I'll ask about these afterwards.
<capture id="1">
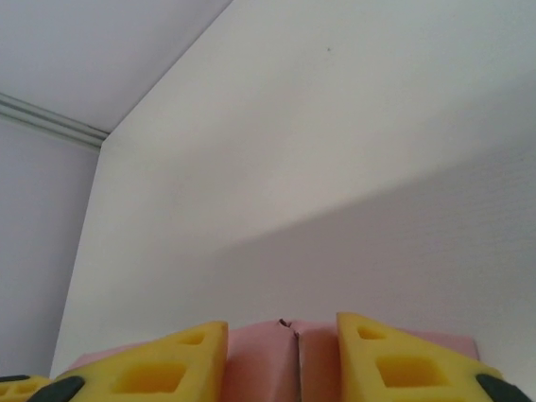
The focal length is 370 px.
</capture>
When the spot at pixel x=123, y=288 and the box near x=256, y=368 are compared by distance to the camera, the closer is the box near x=256, y=368.
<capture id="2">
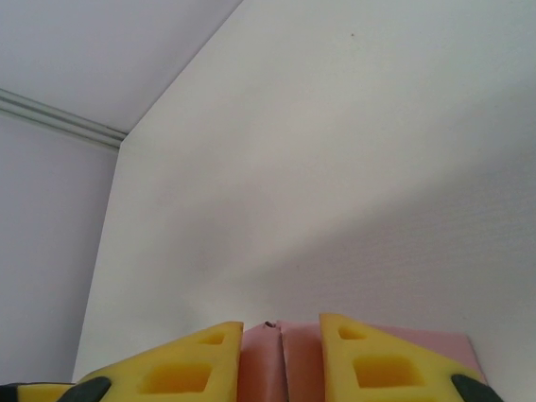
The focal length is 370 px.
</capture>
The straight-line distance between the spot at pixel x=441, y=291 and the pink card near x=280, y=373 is 10.7cm.
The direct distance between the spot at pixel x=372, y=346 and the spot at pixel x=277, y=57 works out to 30.0cm.
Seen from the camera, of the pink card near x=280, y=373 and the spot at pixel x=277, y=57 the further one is the spot at pixel x=277, y=57.
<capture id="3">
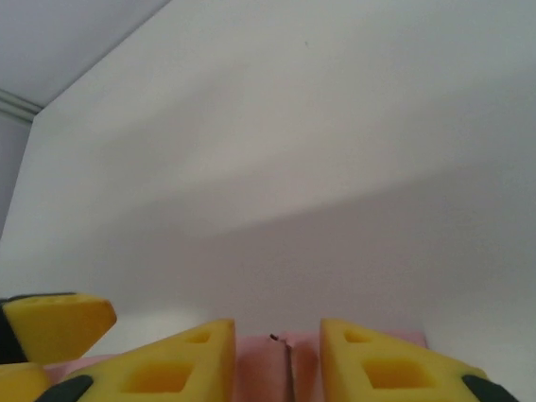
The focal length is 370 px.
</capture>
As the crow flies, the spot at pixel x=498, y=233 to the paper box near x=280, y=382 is 11.1cm.
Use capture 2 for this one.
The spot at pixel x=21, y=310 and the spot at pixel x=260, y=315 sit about 56.6cm from each other.
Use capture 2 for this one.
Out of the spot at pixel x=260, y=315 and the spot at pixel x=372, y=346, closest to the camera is the spot at pixel x=372, y=346.
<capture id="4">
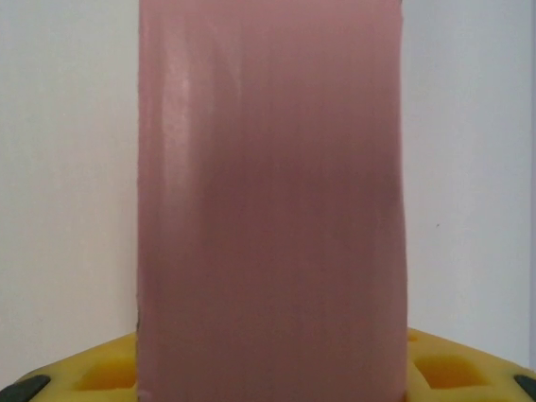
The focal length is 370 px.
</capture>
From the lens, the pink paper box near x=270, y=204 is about 5.4cm away.
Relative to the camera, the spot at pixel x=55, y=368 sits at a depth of 6.6cm.
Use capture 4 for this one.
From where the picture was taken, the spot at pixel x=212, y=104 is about 5.2cm away.
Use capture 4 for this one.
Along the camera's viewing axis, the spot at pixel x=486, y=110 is 30.1cm out.
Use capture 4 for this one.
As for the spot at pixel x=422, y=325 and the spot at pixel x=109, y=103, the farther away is the spot at pixel x=422, y=325.
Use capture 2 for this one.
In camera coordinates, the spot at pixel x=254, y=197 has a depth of 29.7cm.
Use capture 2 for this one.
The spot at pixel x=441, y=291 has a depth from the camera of 15.7cm.
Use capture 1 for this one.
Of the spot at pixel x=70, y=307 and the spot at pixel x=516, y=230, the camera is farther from the spot at pixel x=70, y=307.
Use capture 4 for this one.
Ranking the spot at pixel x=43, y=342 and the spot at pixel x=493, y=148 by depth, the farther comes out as the spot at pixel x=493, y=148.
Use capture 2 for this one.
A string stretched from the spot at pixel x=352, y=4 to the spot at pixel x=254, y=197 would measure 16.0cm.
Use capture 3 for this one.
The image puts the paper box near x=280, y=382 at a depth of 10.2cm.
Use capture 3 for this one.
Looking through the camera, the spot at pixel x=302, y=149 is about 23.4cm away.
